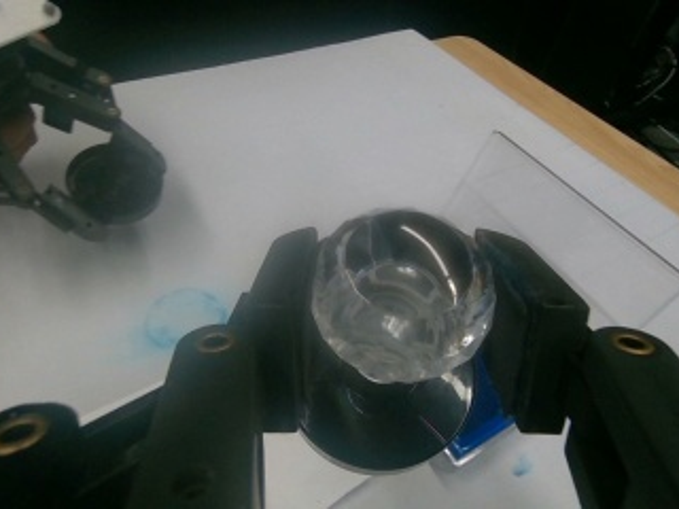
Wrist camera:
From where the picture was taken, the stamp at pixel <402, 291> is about 3.5 inches away.
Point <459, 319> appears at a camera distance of 3.3 inches.
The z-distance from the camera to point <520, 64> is 57.0 inches.
